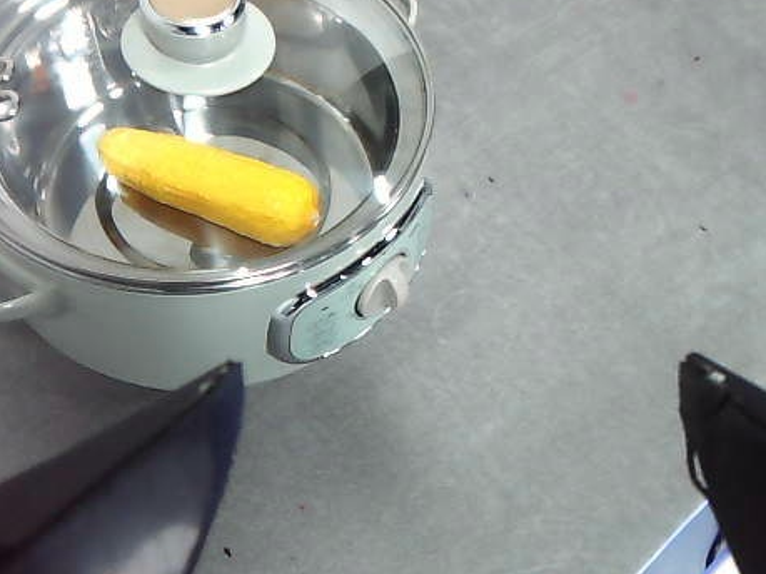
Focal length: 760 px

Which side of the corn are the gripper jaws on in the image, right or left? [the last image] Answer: Right
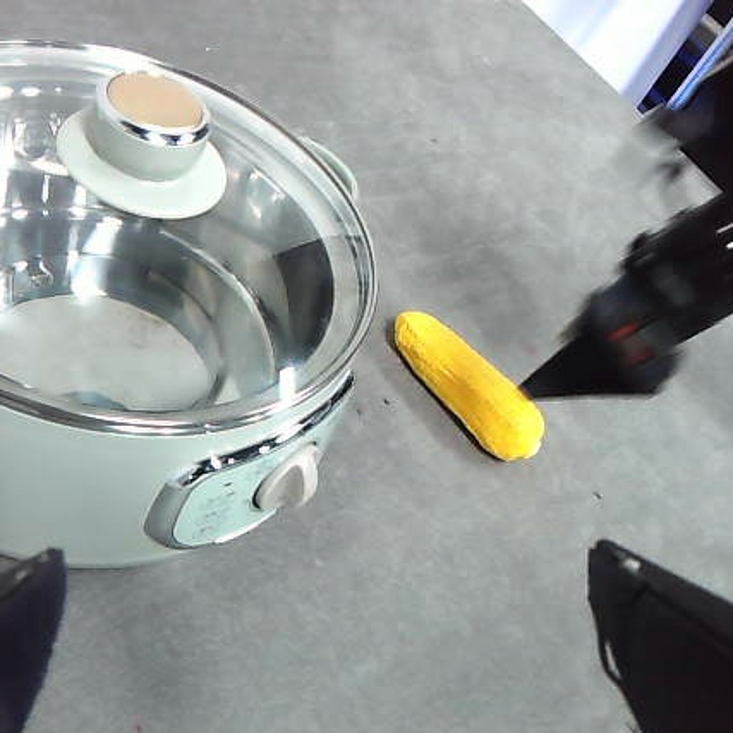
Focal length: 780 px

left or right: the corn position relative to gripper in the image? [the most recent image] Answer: Right
